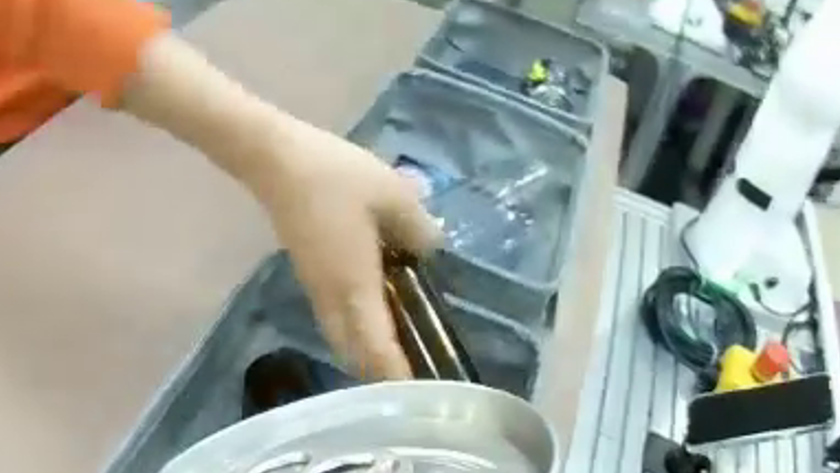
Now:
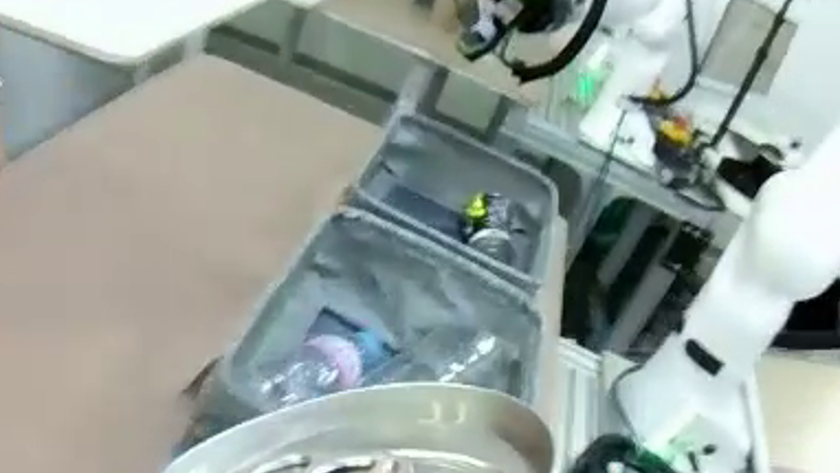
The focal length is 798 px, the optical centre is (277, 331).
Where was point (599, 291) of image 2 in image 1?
[690, 173]
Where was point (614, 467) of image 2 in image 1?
[682, 298]
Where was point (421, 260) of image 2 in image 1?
[480, 107]
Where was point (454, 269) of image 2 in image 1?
[508, 112]
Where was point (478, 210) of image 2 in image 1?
[538, 73]
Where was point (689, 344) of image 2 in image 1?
[741, 183]
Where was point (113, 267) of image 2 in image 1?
hidden
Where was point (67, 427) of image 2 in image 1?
[191, 250]
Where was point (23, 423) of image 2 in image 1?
[155, 249]
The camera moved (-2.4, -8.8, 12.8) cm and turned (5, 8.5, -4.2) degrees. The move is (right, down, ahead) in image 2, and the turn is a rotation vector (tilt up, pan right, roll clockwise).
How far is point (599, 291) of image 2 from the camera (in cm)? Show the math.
Match in image 1: (690, 173)
Lens distortion: too large to triangulate
Depth by eye ≈ 227.2 cm
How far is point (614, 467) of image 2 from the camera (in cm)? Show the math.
Match in image 1: (682, 298)
Lens distortion: too large to triangulate
Depth by eye ≈ 89.0 cm
